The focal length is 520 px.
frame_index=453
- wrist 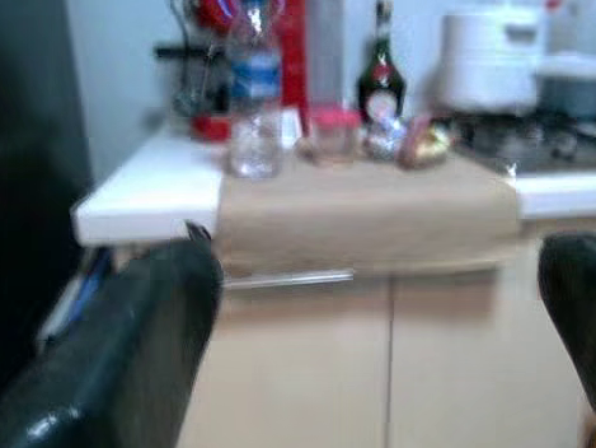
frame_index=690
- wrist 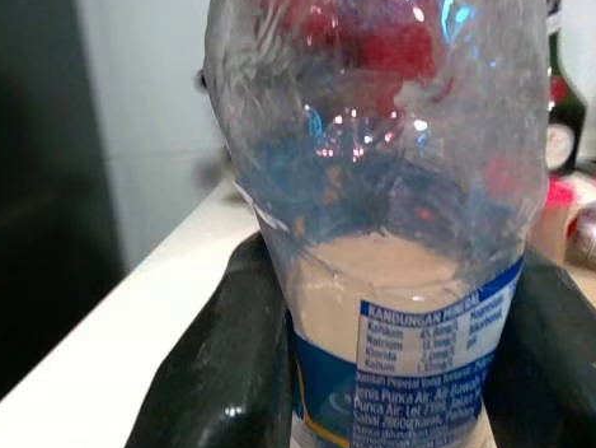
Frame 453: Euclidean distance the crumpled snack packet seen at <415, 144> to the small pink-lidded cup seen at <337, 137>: 10.1 cm
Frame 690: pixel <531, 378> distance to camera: 6.5 cm
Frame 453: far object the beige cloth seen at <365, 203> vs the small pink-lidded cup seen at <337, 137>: the small pink-lidded cup
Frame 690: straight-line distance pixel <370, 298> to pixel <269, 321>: 1.4 cm
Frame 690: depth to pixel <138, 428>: 6.0 cm
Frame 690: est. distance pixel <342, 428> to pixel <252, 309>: 2.2 cm
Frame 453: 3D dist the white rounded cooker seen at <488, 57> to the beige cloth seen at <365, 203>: 45.7 cm
